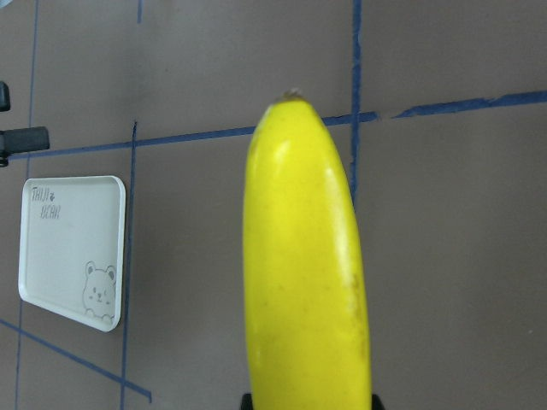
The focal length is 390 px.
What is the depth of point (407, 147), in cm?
39.5
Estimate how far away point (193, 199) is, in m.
0.574
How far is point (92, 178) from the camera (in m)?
0.721
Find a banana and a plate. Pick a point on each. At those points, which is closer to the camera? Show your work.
Banana: pixel (306, 322), depth ≈ 12.6 cm
Plate: pixel (73, 217), depth ≈ 76.9 cm
Compare the depths: 12.6 < 76.9
Closer: banana
